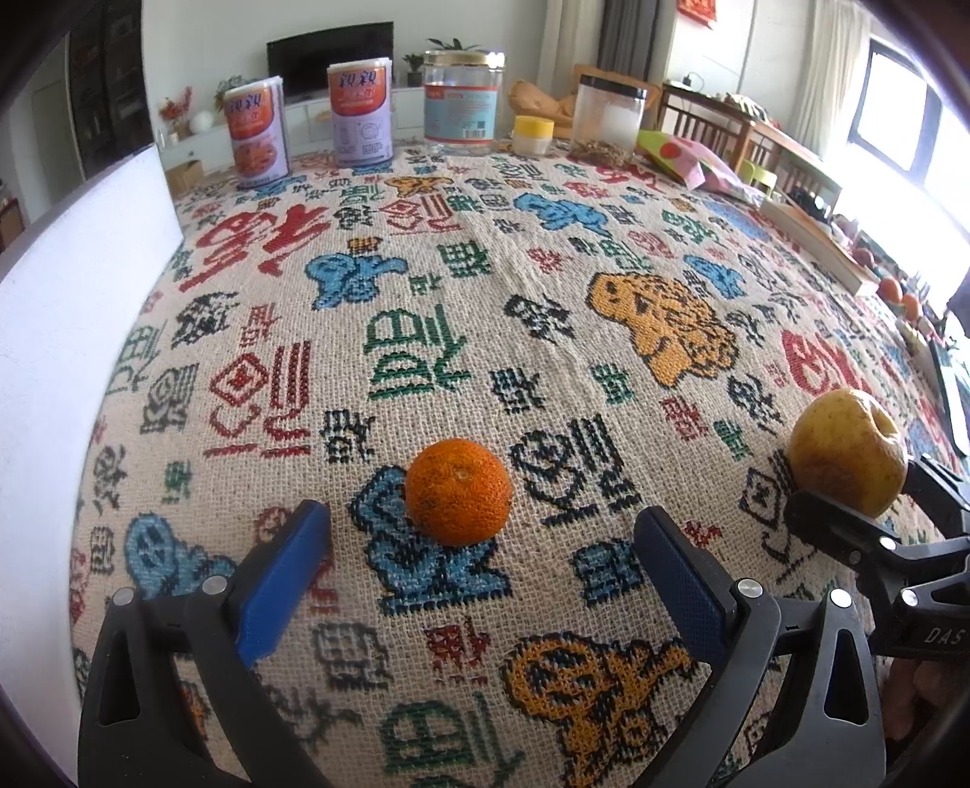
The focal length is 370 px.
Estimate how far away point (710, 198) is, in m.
0.374
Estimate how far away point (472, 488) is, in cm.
9.9
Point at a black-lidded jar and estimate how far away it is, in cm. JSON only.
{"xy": [609, 119], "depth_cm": 33.4}
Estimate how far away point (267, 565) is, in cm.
7.2
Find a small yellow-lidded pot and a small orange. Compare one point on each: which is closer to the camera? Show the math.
Small yellow-lidded pot: at (534, 134), depth ~ 34.3 cm
Small orange: at (457, 490), depth ~ 9.8 cm
Comparison: 9.8 < 34.3
Closer: small orange
